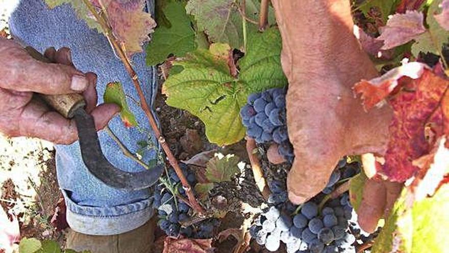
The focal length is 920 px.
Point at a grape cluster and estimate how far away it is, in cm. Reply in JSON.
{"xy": [268, 119], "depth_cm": 113.1}
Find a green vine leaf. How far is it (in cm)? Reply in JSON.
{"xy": [223, 85], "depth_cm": 126.7}
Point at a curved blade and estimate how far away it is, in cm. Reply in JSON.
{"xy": [104, 164], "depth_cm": 126.3}
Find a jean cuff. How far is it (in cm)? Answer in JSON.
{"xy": [107, 217], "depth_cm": 175.0}
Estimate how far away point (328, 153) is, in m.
0.92
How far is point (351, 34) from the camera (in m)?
0.95
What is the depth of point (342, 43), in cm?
94.5
